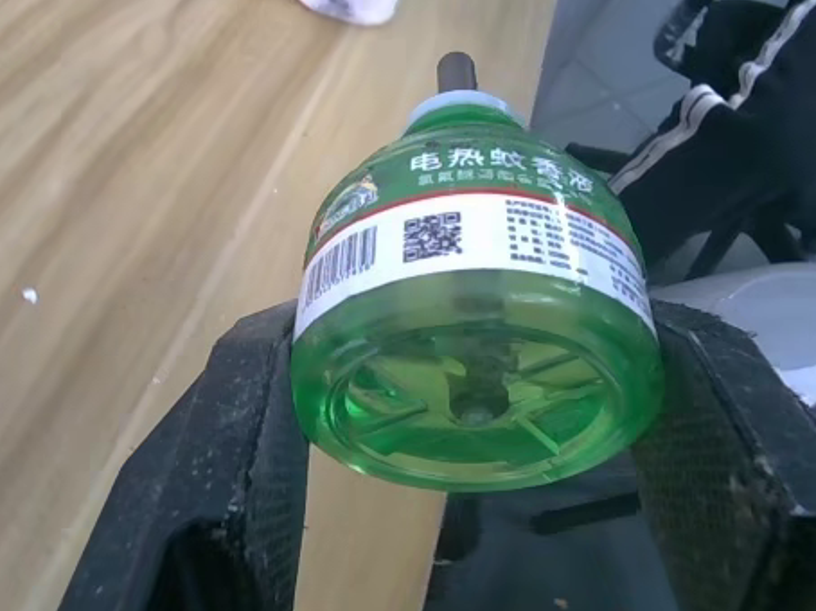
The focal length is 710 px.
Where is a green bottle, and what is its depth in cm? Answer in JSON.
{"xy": [475, 351], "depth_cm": 7.3}
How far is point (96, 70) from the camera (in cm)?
28.7
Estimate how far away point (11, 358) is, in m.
0.208
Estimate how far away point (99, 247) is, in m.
0.240
